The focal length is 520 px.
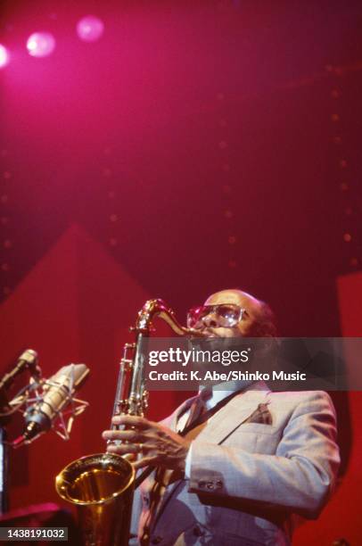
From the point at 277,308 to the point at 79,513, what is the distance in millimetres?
1925

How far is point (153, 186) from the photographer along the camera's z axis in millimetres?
4160

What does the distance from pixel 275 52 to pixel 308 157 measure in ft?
3.17

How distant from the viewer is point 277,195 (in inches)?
149

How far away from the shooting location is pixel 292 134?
386cm

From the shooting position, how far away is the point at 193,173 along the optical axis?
4.09 m

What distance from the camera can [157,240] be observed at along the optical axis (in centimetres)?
404

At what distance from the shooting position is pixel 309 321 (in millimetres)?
3479

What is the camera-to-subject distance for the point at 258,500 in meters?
2.18

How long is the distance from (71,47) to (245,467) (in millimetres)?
3814

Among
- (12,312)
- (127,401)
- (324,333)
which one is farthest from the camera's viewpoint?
(12,312)

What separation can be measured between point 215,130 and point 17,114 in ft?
5.78

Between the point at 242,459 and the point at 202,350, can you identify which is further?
the point at 202,350

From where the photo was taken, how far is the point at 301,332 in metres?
3.46

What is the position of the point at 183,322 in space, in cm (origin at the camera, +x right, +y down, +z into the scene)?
(2, 36, 371)

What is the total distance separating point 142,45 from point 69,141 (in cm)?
103

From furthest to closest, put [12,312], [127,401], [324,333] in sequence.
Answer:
1. [12,312]
2. [324,333]
3. [127,401]

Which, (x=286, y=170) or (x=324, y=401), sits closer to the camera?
(x=324, y=401)

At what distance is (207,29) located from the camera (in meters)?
4.28

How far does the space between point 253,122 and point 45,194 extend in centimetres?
180

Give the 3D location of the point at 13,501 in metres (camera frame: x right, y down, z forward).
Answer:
(-1.21, 1.65, 3.73)

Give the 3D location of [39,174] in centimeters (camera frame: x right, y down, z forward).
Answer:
(-120, -84, 438)

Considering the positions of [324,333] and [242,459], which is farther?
[324,333]
